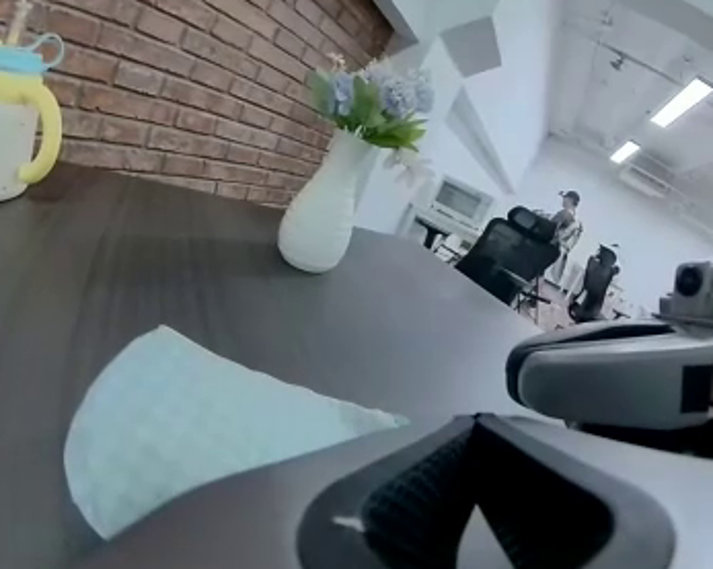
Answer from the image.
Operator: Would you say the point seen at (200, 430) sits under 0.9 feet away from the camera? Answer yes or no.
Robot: Yes
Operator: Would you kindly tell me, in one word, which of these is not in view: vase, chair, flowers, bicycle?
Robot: Bicycle
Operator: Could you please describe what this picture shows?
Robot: A robot gripper is over a dark tabletop holding a pale blue-green cloth, a white vase of flowers and a cup with a yellow handle, with a brick-patterned wall and an office-like room behind.
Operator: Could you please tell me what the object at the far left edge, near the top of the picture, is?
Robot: It is a cup with a yellow handle and a light blue lid.
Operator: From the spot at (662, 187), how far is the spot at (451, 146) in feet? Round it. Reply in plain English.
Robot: roughly 13 feet
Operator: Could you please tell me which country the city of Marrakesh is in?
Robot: Morocco
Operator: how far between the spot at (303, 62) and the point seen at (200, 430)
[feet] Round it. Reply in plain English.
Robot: I get 3 feet.
